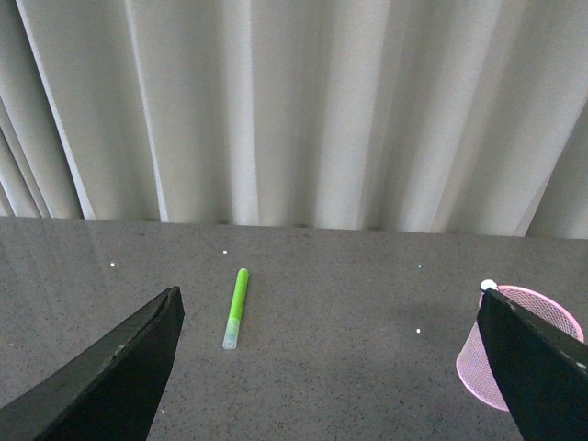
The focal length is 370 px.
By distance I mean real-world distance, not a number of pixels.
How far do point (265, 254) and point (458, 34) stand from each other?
41.9 centimetres

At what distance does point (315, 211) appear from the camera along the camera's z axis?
2.209ft

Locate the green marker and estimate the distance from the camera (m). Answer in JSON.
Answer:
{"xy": [236, 306], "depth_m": 0.469}

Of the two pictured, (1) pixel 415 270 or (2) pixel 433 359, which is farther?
(1) pixel 415 270

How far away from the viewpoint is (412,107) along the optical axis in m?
0.58

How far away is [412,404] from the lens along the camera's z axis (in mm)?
379

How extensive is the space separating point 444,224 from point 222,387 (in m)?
0.50

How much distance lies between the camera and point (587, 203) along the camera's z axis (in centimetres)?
65.6

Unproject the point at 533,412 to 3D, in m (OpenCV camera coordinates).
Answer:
(0.053, 0.041, 0.080)

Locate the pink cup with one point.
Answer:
[476,368]

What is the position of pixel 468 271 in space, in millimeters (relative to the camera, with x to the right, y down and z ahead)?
(275, 72, 575)

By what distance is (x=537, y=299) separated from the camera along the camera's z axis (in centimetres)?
37.7

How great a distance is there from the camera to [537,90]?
549mm

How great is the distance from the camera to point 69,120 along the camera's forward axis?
53.9 centimetres

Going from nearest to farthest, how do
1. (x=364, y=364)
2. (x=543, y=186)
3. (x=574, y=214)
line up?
(x=364, y=364), (x=543, y=186), (x=574, y=214)

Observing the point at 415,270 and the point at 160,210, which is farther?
the point at 160,210

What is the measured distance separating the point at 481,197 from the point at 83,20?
69.1 cm

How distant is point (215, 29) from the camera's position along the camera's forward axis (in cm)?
51.1

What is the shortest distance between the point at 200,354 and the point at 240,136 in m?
0.33
